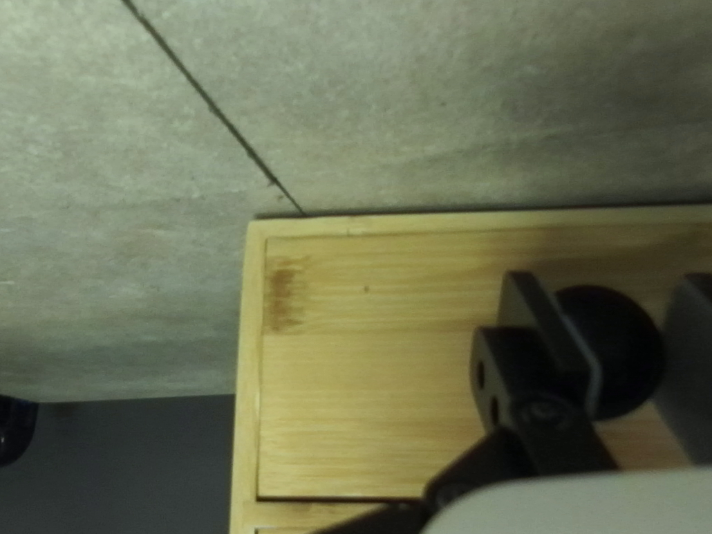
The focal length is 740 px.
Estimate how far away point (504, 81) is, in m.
0.148
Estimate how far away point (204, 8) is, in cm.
12.8
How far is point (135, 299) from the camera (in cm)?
29.6
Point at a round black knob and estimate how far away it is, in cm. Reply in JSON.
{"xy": [618, 339], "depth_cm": 15.8}
